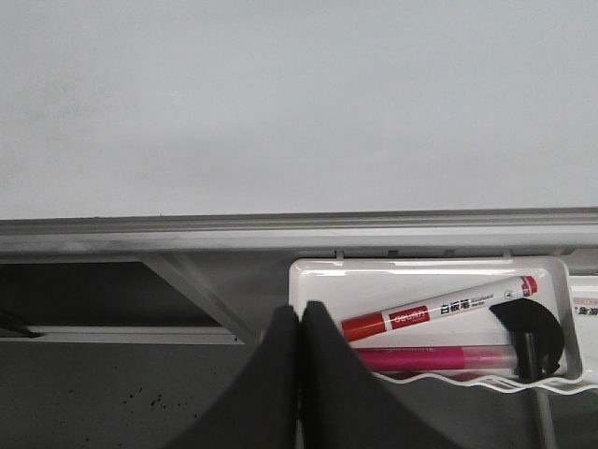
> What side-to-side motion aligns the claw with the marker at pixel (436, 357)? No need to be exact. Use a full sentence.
The side-to-side move that centers the gripper on the marker at pixel (436, 357) is 4 inches right.
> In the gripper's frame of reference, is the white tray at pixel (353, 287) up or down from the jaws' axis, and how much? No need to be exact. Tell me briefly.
You'd move 4 inches down.
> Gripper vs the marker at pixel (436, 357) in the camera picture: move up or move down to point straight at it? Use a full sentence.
Seen from the hand camera, aiming at the marker at pixel (436, 357) calls for a shift down.
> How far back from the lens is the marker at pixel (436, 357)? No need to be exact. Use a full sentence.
From where the picture was taken, the marker at pixel (436, 357) is about 13 inches away.
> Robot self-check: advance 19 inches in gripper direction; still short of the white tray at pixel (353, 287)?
No.
